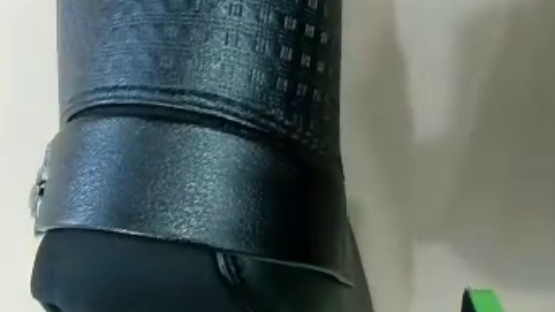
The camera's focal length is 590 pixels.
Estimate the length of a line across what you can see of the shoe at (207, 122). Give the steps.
Real span ≈ 6.0 cm
Edges: (62, 122), (338, 122)
Span in the image = 338 − 62 = 276 px
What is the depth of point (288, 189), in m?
0.11
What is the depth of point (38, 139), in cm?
22.8
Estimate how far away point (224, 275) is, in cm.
10.2
